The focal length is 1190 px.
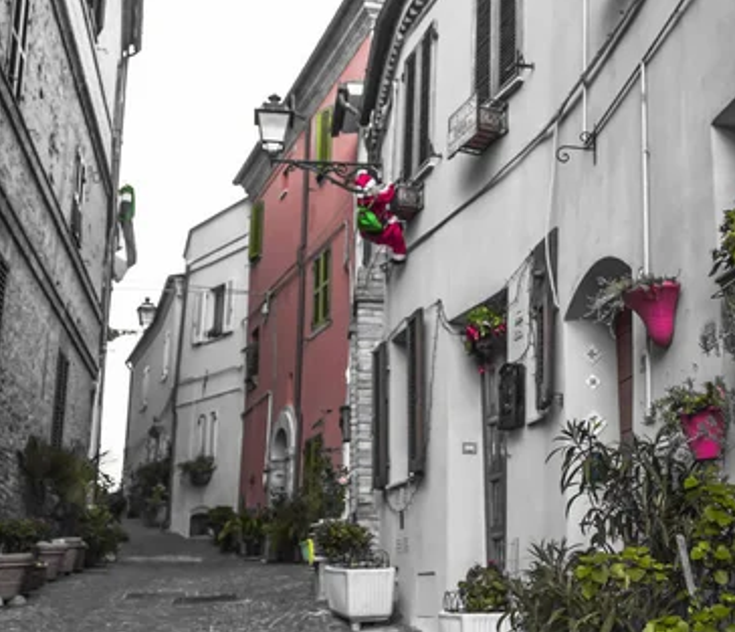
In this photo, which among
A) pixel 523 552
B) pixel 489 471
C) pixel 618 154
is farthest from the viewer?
pixel 489 471

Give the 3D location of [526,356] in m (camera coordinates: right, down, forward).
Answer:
(1.10, 0.28, 8.39)

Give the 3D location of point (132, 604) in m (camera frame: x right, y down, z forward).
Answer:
(-2.30, 2.82, 11.65)

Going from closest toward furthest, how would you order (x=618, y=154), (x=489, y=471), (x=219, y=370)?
(x=618, y=154), (x=489, y=471), (x=219, y=370)

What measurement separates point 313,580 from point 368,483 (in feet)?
4.17

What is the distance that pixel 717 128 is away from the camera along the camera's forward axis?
5488 mm

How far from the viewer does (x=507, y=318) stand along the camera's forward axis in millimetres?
9012

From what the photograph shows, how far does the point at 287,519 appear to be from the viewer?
17.6m

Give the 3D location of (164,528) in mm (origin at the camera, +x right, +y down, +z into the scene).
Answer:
(-5048, 5266, 29598)

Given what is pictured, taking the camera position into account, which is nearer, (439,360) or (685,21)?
(685,21)

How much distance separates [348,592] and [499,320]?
2857 mm

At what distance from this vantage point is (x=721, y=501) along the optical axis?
4.58 meters

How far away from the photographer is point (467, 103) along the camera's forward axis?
31.6 feet

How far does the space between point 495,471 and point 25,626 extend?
4.15 meters

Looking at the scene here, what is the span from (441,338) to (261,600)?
3.77 metres

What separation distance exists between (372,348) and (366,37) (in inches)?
298

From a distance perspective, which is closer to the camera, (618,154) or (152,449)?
(618,154)

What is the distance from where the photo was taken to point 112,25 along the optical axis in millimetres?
19399

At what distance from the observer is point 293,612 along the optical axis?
37.1 feet

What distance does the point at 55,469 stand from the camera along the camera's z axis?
13970 millimetres

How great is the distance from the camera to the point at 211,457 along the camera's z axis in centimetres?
2737

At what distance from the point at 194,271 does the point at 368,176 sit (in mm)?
19311

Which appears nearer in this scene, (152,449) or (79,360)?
(79,360)
